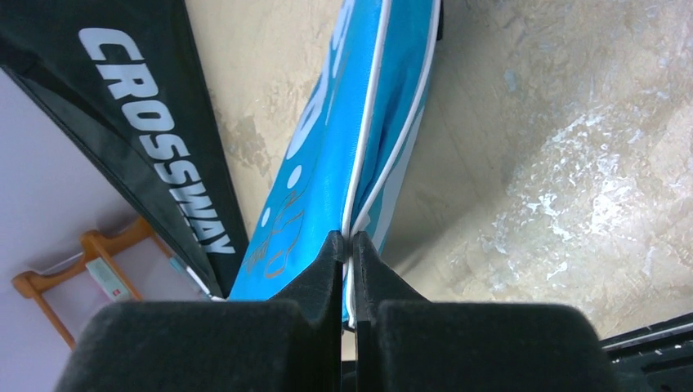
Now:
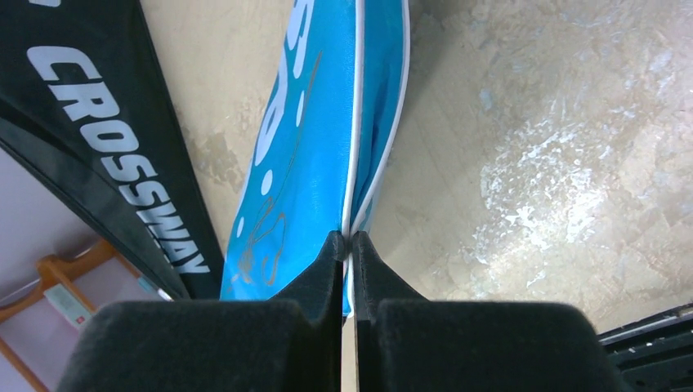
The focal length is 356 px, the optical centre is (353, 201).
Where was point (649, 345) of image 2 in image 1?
[677, 347]
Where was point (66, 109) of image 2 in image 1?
[110, 87]
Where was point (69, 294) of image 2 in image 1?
[108, 268]
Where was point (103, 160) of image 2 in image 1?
[141, 138]
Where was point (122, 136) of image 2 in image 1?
[159, 116]
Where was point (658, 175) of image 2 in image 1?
[692, 162]
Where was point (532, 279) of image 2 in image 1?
[553, 271]
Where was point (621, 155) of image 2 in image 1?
[652, 139]
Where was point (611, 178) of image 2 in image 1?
[641, 164]
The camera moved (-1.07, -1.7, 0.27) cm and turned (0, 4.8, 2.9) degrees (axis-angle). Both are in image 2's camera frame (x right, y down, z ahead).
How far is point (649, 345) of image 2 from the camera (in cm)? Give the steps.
In image 1: (677, 347)
Lens distortion: small
Corrected for the turn = (677, 347) rotated by (0, -4.8, -2.9) degrees = (633, 322)
Shift in y = 322 - 345 = -23 px
Pixels from centre = 322 - 201 = 121 px
Depth = (focal length * move down - pixels from centre * move ahead) / shift = (356 * (-1.7) - 121 * 0.27) / (-23) = (-605.2 - 32.67) / (-23) = -637.87 / (-23) = 27.7 cm
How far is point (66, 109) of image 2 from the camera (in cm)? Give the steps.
In image 1: (110, 87)
Lens distortion: small
Corrected for the turn = (110, 87) rotated by (0, -4.8, -2.9) degrees = (58, 94)
Shift in y = 94 - 109 = -15 px
Pixels from centre = 94 - 201 = -107 px
Depth = (focal length * move down - pixels from centre * move ahead) / shift = (356 * (-1.7) - (-107) * 0.27) / (-15) = (-605.2 - (-28.89)) / (-15) = -576.31 / (-15) = 38.4 cm
